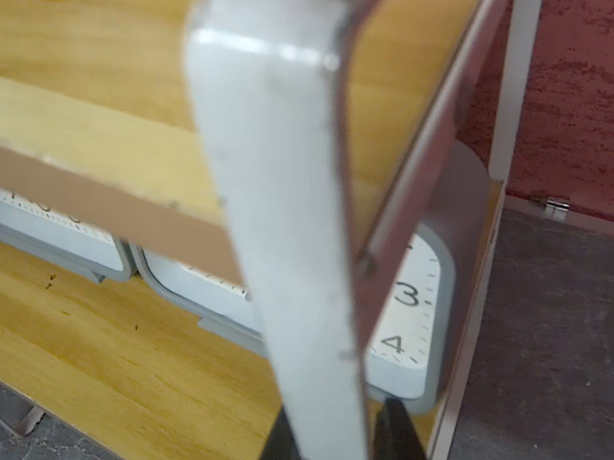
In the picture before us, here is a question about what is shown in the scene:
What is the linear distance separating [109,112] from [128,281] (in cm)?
21.6

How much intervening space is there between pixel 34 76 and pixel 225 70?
5.9 cm

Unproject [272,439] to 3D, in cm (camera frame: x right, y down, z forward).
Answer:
(-0.5, 3.2, 8.9)

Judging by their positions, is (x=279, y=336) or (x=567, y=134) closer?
(x=279, y=336)

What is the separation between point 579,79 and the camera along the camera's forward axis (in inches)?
15.45

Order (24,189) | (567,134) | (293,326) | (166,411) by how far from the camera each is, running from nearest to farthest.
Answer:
(293,326) < (24,189) < (166,411) < (567,134)

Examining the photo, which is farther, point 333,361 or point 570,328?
point 570,328

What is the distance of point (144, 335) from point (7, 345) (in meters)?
0.068

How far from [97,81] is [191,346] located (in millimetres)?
186

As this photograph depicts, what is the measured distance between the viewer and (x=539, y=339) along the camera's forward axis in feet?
1.295

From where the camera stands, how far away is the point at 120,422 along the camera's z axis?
0.753ft

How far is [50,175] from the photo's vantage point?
0.069 metres

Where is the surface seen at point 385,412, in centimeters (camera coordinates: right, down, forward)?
(1.5, 3.0, 9.5)

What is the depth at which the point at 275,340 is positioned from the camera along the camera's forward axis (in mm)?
57

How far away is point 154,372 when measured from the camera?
0.241 m

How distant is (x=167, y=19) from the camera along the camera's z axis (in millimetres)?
84

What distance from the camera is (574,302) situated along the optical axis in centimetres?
41.0

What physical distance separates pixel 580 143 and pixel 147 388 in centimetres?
40.4

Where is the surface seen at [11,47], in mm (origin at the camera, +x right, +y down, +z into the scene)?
(-50, -29, 84)

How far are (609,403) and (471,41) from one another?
0.377m

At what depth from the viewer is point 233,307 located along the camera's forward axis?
0.782ft

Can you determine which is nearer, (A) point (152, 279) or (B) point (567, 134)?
(A) point (152, 279)

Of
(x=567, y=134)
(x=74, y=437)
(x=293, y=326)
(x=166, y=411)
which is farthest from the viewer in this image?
(x=567, y=134)
